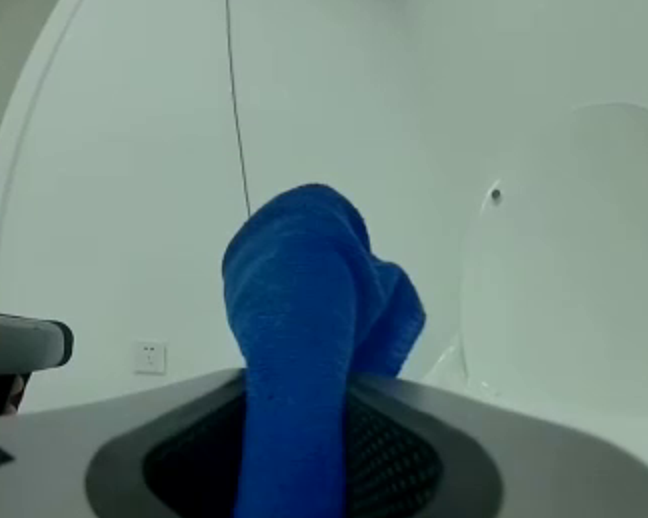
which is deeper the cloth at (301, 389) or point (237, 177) point (237, 177)
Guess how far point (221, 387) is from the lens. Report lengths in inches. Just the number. 3.4
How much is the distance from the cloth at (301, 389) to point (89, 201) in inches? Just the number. 37.4
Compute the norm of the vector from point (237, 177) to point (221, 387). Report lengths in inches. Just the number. 33.5
